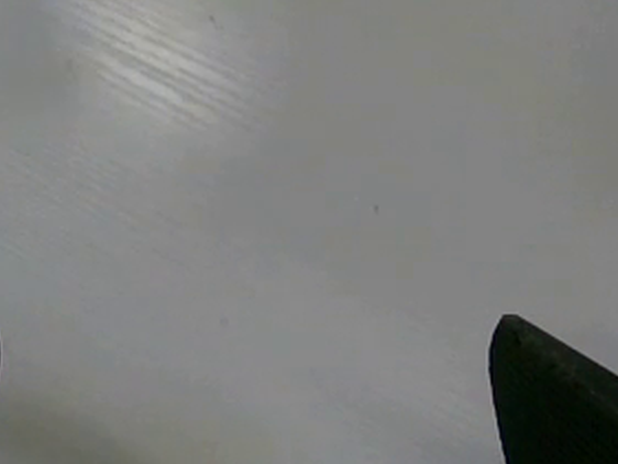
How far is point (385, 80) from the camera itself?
0.40m

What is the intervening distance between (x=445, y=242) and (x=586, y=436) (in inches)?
11.82

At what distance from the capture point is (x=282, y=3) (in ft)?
1.31

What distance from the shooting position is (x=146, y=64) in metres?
0.40

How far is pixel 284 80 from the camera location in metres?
0.40

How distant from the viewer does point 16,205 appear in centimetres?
40.8

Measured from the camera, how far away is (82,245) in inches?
16.05

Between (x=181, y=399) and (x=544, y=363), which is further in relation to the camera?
(x=181, y=399)

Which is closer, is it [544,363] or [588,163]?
[544,363]

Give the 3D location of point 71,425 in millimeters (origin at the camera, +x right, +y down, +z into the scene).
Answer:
(-114, 93, 411)

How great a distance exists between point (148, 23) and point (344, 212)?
0.420ft

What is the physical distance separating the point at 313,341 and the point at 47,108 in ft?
0.55

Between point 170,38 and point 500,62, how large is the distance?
0.15m

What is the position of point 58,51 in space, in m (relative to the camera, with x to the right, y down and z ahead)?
(-0.119, -0.086, 0.405)

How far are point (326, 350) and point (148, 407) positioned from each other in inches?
3.51

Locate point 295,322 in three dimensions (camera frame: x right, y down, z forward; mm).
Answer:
(-7, 42, 405)

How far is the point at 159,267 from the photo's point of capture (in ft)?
1.33

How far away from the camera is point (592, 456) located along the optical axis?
101mm

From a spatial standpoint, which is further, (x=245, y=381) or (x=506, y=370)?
(x=245, y=381)

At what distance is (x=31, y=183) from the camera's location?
1.337 feet

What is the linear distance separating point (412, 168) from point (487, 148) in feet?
0.12
